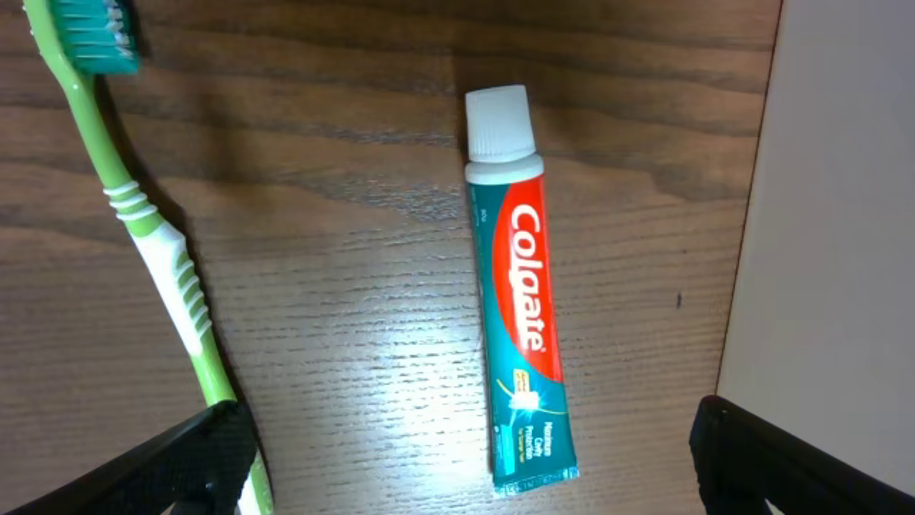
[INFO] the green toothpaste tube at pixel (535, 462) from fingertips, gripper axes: right by 28 mm / down by 70 mm / forward by 49 mm
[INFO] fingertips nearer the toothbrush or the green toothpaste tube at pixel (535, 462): green toothpaste tube
